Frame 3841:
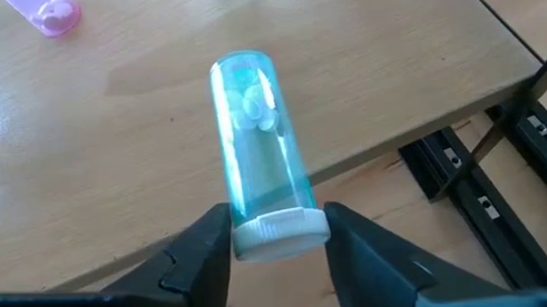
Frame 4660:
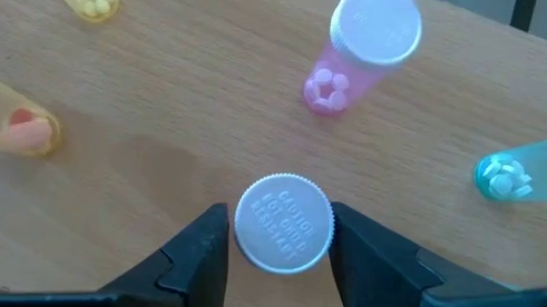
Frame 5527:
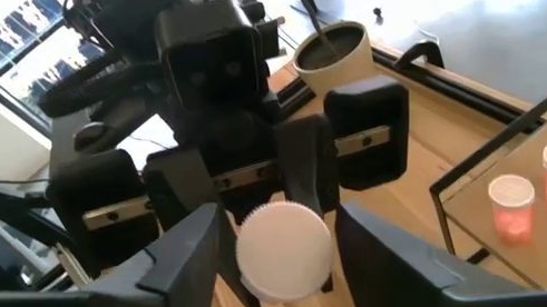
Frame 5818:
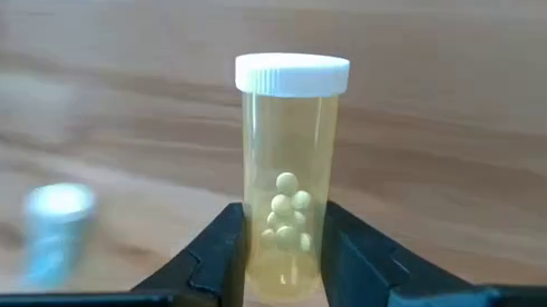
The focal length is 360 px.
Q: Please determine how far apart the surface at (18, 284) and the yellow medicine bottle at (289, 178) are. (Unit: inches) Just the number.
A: 10.1
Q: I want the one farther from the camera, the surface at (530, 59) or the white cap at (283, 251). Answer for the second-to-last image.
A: surface at (530, 59)
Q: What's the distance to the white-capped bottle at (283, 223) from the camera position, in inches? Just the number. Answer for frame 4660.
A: 3.6
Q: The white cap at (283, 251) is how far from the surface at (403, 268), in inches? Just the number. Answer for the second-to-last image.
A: 1.4
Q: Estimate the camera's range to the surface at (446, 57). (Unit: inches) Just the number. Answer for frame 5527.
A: 75.9
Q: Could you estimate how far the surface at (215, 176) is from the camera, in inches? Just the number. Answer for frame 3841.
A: 4.9
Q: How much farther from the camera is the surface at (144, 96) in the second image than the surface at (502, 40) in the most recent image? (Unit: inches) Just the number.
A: 1.0
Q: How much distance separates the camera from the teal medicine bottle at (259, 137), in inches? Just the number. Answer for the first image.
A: 4.3
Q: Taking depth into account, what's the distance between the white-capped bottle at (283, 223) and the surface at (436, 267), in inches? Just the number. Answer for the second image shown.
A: 1.4
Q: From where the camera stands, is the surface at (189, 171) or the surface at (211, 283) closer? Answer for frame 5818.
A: surface at (211, 283)
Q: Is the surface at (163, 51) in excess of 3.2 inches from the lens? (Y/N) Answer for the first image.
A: Y
